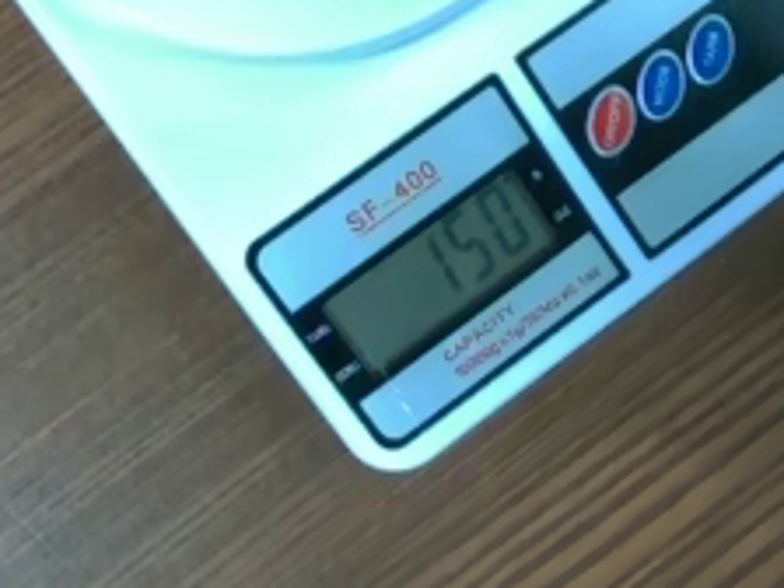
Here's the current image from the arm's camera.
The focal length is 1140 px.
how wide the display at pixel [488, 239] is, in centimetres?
1.9 cm
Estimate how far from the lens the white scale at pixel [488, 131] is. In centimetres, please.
25.0 cm
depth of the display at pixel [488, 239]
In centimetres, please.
25.3 cm
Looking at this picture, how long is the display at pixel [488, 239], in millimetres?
51 mm
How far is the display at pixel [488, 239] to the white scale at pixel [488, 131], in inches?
0.9 in
